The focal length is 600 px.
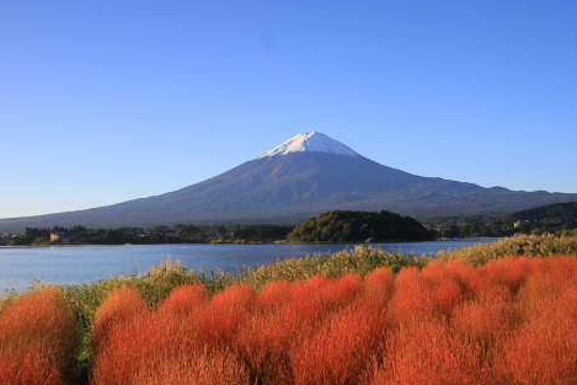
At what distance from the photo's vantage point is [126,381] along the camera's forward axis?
17.1ft

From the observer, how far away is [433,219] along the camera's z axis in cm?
7979

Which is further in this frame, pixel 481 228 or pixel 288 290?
pixel 481 228

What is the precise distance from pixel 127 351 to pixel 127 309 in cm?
300

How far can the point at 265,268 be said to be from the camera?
16.7 m

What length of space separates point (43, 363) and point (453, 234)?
54961 millimetres

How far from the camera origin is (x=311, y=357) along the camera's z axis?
17.1 feet

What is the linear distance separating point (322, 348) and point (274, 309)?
3.89 m

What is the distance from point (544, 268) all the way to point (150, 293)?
354 inches

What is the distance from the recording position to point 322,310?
851 cm

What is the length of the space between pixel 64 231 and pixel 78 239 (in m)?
10.7

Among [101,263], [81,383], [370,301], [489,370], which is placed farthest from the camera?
[101,263]

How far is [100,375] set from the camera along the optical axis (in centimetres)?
541

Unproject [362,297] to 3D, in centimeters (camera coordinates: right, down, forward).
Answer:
(123, 175, 1013)

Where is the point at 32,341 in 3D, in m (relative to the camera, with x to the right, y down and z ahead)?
(-2.71, 1.58, 6.33)

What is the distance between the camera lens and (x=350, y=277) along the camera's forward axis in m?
12.3

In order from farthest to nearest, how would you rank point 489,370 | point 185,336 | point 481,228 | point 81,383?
1. point 481,228
2. point 81,383
3. point 185,336
4. point 489,370

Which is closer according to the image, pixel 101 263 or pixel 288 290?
pixel 288 290

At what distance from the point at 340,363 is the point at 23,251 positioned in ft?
191

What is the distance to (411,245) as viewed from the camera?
44.0m

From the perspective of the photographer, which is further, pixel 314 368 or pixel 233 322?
pixel 233 322

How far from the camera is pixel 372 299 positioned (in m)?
9.82

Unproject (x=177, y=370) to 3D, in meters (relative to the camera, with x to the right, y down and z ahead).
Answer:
(-0.81, 1.30, 4.38)
